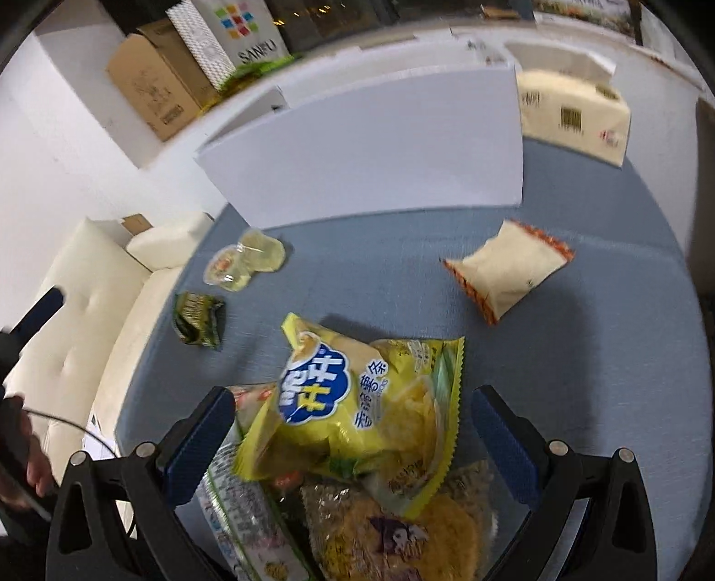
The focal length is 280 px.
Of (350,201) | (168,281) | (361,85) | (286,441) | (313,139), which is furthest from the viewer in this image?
(168,281)

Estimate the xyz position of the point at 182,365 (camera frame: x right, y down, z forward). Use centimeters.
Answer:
(-17.6, 7.3, 23.6)

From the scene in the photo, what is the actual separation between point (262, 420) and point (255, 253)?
0.539 ft

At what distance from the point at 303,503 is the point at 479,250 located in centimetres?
19.1

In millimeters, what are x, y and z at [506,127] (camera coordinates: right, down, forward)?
(100, -111, 146)

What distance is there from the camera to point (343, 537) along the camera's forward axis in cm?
10.1

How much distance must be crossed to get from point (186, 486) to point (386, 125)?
220 mm

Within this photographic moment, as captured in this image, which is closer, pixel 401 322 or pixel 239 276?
pixel 401 322

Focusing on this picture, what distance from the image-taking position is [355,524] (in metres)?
0.105

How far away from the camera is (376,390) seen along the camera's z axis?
0.373 feet

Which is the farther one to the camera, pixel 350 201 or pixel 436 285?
pixel 350 201

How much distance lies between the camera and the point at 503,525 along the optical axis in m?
0.092

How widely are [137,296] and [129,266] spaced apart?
0.144 meters

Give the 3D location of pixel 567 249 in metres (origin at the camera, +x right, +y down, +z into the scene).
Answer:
(0.143, -0.030, 0.151)

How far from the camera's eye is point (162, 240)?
803 mm

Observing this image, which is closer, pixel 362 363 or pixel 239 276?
pixel 362 363

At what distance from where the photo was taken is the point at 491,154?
0.169 m

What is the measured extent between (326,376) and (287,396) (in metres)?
0.020

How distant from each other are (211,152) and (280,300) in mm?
157

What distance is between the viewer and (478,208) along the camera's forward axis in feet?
0.700

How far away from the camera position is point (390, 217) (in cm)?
24.2

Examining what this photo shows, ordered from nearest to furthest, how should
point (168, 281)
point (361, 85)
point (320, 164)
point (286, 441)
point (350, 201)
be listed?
point (286, 441) → point (361, 85) → point (320, 164) → point (350, 201) → point (168, 281)

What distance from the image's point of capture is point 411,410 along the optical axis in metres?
0.115
